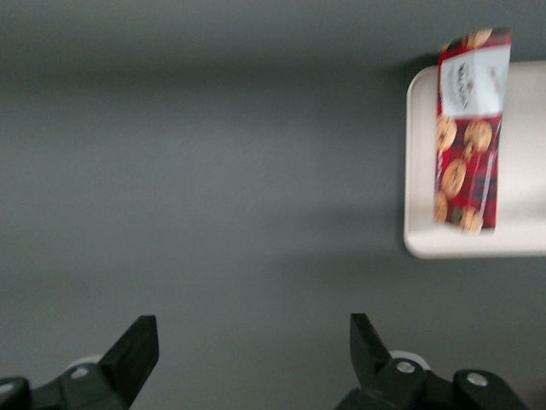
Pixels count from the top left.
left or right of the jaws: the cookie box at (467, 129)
Right
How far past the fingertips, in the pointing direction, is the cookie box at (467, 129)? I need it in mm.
Approximately 276 millimetres
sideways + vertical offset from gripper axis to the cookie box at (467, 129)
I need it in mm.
258 millimetres right; 110 millimetres up
